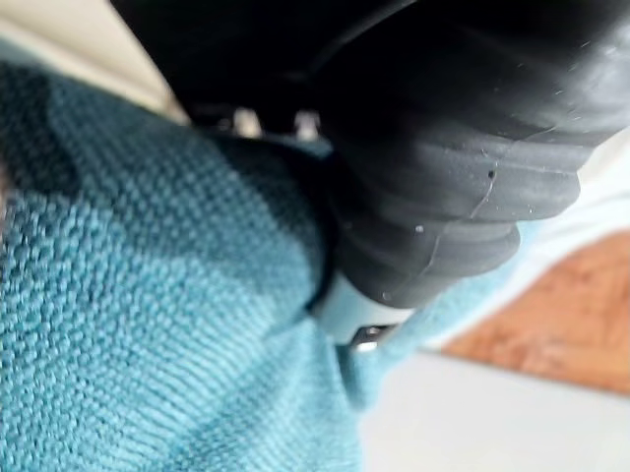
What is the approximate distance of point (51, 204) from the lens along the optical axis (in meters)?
0.064

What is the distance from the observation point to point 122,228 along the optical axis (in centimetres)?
6.8

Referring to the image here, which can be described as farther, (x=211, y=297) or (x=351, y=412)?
(x=351, y=412)

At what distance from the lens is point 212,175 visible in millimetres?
76

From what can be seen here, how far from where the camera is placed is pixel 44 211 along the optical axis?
63 mm

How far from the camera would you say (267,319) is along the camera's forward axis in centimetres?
8.2

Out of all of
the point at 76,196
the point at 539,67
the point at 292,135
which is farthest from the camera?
the point at 292,135

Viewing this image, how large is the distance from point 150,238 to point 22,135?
0.113ft

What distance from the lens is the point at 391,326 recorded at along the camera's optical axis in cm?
8.3

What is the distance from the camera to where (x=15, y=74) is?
0.068 meters

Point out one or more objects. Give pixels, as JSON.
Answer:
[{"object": "knit cloth", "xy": [148, 324]}]

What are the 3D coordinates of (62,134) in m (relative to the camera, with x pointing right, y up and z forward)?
(-0.058, 0.027, 0.068)

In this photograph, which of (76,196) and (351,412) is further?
(351,412)

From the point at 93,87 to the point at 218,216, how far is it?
0.043m

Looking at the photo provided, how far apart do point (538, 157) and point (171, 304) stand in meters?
0.083

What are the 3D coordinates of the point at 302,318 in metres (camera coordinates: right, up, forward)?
(-0.006, -0.019, 0.091)

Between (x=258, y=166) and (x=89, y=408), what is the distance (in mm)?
68

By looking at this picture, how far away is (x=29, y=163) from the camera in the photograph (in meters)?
0.065
